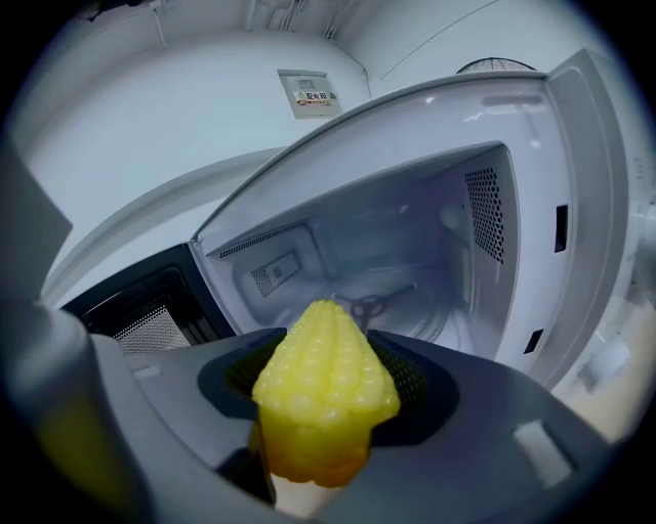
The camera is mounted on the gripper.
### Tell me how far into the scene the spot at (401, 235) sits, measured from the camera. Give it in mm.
approximately 316 mm

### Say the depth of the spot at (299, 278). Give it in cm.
approximately 36.4 cm

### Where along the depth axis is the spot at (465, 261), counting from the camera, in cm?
approximately 12.5 cm

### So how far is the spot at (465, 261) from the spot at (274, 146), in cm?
approximately 105.7 cm

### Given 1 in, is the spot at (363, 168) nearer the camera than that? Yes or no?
no

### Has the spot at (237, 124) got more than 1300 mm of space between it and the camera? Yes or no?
no

